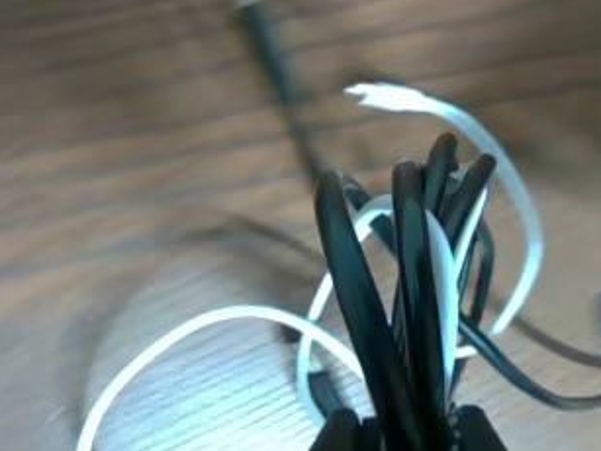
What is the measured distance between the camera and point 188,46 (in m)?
0.22

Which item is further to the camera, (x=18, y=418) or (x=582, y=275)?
(x=582, y=275)

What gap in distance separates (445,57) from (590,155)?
0.251 feet

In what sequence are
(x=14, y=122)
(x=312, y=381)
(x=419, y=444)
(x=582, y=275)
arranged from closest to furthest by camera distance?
(x=419, y=444) < (x=14, y=122) < (x=312, y=381) < (x=582, y=275)

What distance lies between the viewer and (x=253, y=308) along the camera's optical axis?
0.738 feet

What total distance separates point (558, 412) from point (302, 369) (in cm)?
11.2

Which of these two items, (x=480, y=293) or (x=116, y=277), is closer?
(x=116, y=277)

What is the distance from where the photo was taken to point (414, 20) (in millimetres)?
235

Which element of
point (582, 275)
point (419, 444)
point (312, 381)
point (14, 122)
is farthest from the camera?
point (582, 275)

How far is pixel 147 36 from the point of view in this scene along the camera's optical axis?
21.6 cm

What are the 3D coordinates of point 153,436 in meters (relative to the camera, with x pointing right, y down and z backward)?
(-0.047, 0.069, -0.219)

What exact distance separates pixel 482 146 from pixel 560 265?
6.1 cm

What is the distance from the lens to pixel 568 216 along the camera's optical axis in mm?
251

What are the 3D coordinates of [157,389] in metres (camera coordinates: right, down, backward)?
(-0.045, 0.053, -0.219)

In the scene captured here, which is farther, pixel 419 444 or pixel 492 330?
pixel 492 330

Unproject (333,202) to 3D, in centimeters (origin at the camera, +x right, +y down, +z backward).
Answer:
(0.6, -0.4, -10.5)

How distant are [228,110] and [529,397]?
0.16 m

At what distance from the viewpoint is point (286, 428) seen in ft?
0.75

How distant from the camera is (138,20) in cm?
21.5

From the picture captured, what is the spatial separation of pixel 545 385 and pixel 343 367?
0.09m

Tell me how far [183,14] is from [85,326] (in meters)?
0.10

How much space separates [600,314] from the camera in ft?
0.84

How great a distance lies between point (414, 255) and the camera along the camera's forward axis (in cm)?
9.6
